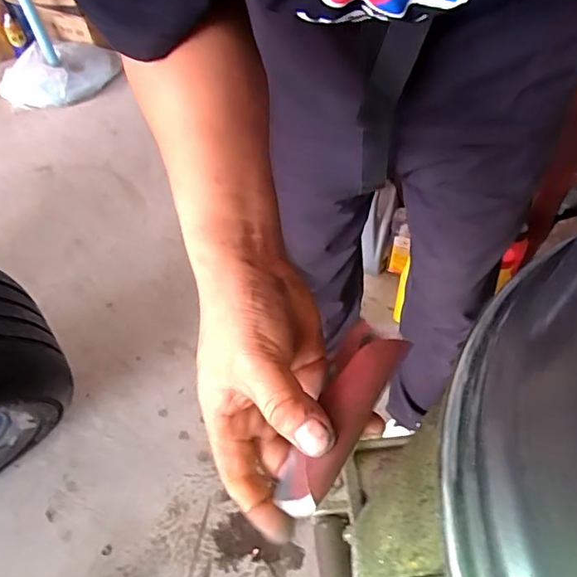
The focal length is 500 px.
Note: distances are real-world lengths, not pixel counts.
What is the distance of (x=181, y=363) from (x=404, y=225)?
0.65m

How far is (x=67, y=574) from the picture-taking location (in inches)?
36.10

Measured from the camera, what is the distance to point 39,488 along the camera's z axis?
3.310 feet

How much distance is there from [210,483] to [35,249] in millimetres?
898

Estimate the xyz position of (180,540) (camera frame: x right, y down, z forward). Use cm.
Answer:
(-20.8, 48.5, 94.8)

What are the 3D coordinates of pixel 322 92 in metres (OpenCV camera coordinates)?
(0.039, -0.218, 0.572)

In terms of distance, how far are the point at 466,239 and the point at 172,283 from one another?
0.96 m

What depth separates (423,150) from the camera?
1.851 feet

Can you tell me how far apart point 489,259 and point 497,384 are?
1.191ft

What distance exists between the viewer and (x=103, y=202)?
165.6cm

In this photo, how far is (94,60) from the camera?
2.17m

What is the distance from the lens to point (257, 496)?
27.9 cm

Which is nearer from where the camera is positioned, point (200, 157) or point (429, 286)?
point (200, 157)

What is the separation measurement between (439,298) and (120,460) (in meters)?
0.77

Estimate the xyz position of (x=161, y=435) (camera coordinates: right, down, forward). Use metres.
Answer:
(-0.279, 0.324, 1.098)

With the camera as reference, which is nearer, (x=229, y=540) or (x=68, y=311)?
(x=229, y=540)

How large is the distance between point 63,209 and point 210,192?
148.4 cm

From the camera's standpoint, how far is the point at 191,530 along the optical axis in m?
0.96

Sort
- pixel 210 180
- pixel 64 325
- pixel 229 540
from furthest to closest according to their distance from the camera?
pixel 64 325 > pixel 229 540 > pixel 210 180

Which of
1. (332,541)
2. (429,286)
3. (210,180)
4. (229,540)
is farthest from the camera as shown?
(229,540)

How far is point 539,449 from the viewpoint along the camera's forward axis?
0.21 m

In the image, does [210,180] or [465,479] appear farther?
[210,180]

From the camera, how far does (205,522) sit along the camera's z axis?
3.159 feet
